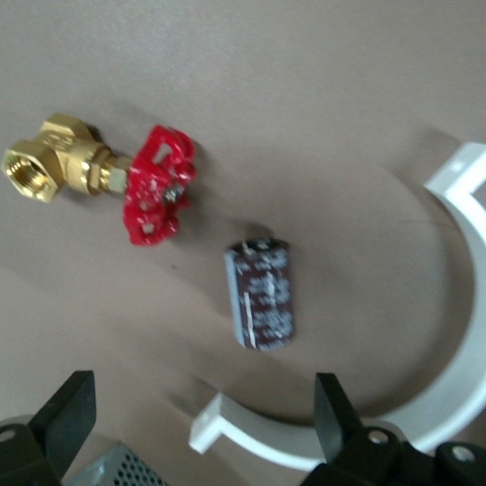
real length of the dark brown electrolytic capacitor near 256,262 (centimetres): 5
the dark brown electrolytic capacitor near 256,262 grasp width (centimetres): 3
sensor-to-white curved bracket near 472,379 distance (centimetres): 19
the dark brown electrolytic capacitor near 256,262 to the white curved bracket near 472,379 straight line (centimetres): 12
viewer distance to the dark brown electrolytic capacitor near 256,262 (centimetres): 17
